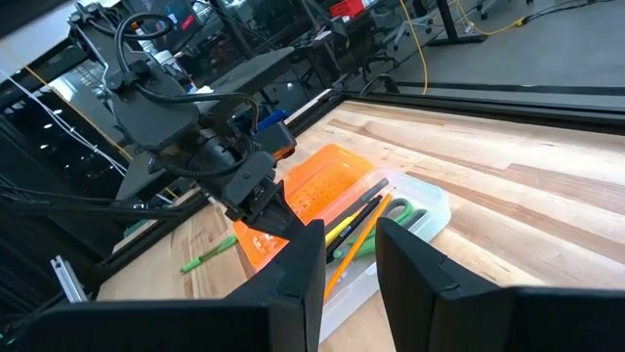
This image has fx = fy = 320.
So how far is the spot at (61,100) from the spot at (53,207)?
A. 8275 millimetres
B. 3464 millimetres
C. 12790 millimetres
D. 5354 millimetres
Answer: B. 3464 millimetres
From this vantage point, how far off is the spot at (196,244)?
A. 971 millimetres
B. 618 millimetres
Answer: B. 618 millimetres
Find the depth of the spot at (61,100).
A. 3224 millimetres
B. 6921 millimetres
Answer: A. 3224 millimetres
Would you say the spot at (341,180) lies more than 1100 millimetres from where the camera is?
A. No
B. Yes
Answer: A. No
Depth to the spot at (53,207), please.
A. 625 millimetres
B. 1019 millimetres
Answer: A. 625 millimetres
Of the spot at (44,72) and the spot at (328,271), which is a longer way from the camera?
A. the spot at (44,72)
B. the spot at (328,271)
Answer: A. the spot at (44,72)
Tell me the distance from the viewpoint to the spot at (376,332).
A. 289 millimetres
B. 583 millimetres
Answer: A. 289 millimetres
